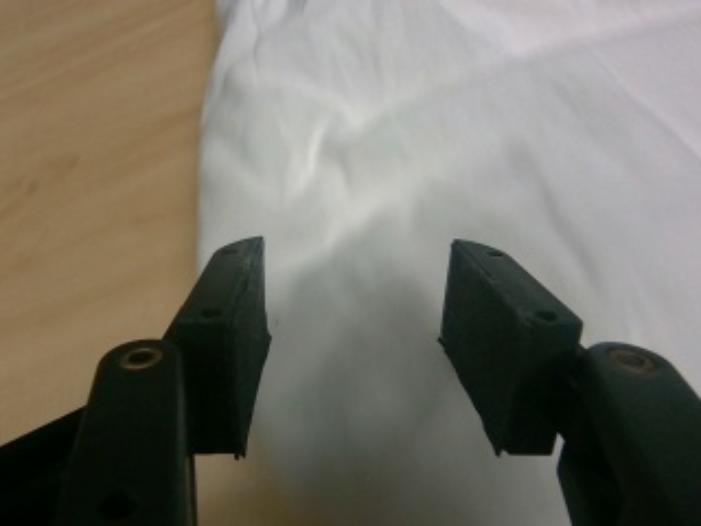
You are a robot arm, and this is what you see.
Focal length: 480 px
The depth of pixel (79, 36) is 10.2 inches.
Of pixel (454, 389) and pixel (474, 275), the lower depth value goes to pixel (474, 275).
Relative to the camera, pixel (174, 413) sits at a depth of 2.3 inches.
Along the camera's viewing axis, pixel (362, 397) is 5.9 inches out.
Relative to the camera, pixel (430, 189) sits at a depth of 7.3 inches.
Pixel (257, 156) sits 7.9 inches from the camera.
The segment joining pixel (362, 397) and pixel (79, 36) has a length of 10.1 inches.
